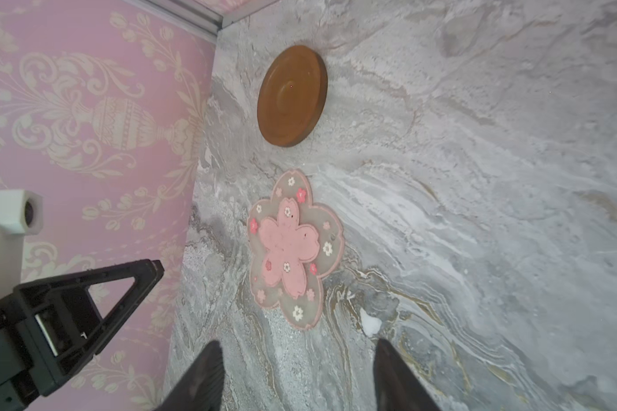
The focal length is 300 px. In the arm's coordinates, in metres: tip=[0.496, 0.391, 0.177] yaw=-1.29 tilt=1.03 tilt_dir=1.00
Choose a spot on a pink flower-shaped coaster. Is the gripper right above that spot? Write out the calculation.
Pink flower-shaped coaster: pixel (294, 228)
Where the gripper would land: (464, 307)
Offset right in the picture ≈ -0.160 m
Offset up in the picture ≈ 0.063 m
Picture right, in the arm's axes = (cos(yaw), sin(yaw)) = (cos(-1.29), sin(-1.29)) = (0.277, -0.961)
Picture up, in the arm's axes = (-sin(yaw), cos(yaw)) = (0.961, 0.277)
Move = offset right × picture right + offset up × picture up = -0.160 × (0.277, -0.961) + 0.063 × (0.961, 0.277) = (0.016, 0.171) m
Target = tip + move = (0.496, 0.391) + (0.016, 0.171) = (0.512, 0.562) m
Distance to move = √(0.016² + 0.171²) = 0.172 m
Lined up (within 0.02 m)? 0.172 ≥ 0.02, so no
